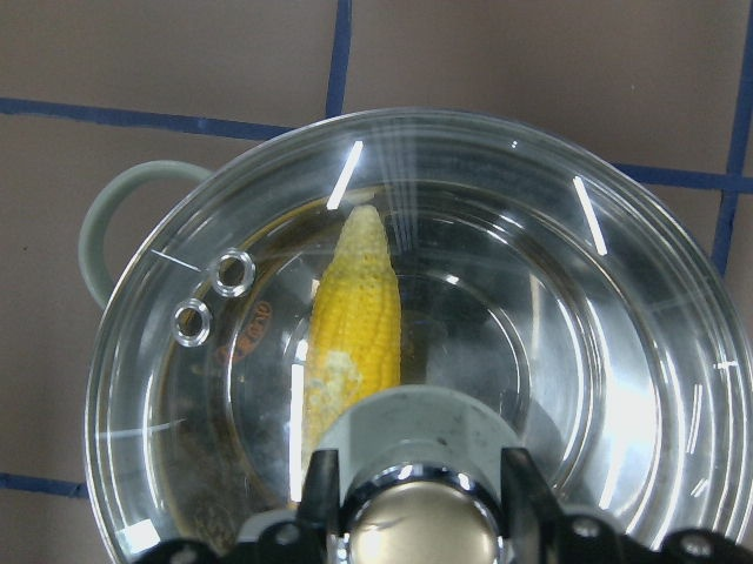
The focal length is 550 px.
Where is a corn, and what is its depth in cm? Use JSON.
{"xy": [354, 335], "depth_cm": 24.2}
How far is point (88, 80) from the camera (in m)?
0.332
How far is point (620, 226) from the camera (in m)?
0.206
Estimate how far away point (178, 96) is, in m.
0.331
